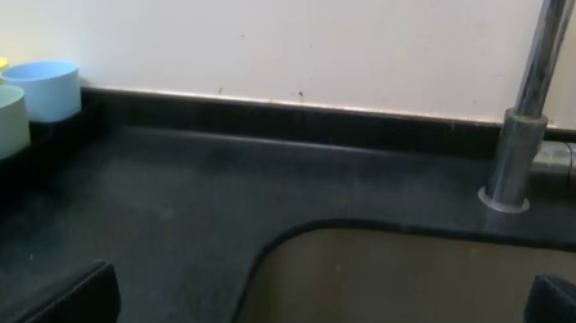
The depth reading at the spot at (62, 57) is fifty-three centimetres.
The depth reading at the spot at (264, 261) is thirty-three centimetres.
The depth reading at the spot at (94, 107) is fifty-two centimetres.
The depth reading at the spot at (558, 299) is eight centimetres.
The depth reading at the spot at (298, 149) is forty-nine centimetres.
